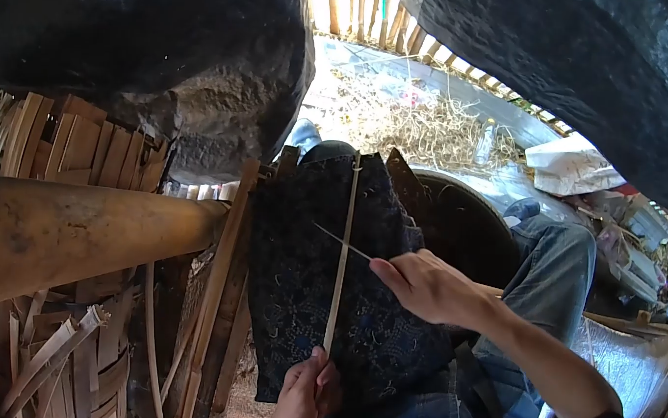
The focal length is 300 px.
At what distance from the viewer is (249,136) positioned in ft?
2.191

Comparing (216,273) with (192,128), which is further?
(192,128)

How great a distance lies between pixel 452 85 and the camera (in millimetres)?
997

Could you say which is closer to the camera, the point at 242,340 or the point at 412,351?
the point at 412,351

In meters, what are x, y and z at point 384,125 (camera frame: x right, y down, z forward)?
(0.167, -0.276, 0.961)

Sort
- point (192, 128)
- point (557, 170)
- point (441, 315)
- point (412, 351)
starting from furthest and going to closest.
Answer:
point (557, 170) → point (192, 128) → point (412, 351) → point (441, 315)

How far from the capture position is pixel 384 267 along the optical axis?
33.3cm

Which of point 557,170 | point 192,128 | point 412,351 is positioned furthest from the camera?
point 557,170

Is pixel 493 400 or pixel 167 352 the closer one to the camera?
pixel 493 400

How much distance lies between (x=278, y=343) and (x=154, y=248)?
18.9 centimetres

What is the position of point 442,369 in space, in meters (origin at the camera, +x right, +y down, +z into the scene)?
(0.155, 0.221, 0.358)

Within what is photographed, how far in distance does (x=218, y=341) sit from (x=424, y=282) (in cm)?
35.4

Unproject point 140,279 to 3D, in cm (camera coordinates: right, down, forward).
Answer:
(-33.3, 12.0, 43.1)

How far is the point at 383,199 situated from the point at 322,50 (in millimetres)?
866

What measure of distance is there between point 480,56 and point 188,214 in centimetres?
63.2

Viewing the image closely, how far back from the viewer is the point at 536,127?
996mm

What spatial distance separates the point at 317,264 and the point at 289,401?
163 mm

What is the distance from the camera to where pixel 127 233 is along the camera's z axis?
215 millimetres

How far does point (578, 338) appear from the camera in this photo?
1.440 ft

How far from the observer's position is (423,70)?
40.10 inches

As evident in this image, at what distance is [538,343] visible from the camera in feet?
0.787

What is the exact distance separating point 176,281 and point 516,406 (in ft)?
1.967

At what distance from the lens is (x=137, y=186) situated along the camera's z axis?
337 mm
